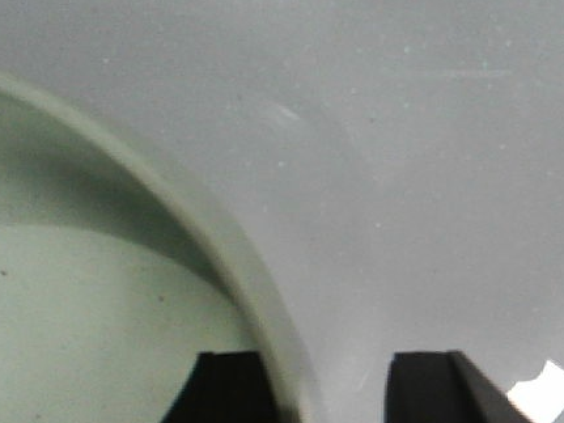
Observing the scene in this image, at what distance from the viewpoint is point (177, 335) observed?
15.3 cm

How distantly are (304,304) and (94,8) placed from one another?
0.083 m

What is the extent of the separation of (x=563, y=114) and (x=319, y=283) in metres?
0.064

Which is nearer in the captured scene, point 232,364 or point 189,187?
point 232,364

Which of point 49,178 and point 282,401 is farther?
point 49,178

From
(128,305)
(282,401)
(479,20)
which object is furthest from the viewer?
(128,305)

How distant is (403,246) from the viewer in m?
0.145

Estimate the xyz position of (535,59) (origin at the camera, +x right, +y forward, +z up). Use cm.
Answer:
(5.3, 13.3, 3.1)

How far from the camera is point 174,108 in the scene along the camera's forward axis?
15.0 centimetres

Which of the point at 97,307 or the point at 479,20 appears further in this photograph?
the point at 97,307

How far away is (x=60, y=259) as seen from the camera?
0.513 feet

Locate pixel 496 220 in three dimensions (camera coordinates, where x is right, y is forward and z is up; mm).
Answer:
(47, 139, -2)

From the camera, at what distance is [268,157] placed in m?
0.146

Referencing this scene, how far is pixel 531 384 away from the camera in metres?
0.143

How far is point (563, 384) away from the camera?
14.1cm

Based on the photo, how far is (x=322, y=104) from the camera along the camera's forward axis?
0.143 meters

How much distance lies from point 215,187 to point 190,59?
0.096 feet

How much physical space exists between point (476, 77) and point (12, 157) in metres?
0.103

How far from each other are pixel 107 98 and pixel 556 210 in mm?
104

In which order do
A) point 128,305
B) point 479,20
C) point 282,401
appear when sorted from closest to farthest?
point 282,401, point 479,20, point 128,305

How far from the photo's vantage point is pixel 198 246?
147mm

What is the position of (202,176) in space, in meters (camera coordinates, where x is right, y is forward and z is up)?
(-0.018, 0.151, 0.008)

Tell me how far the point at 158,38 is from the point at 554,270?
10.2 cm
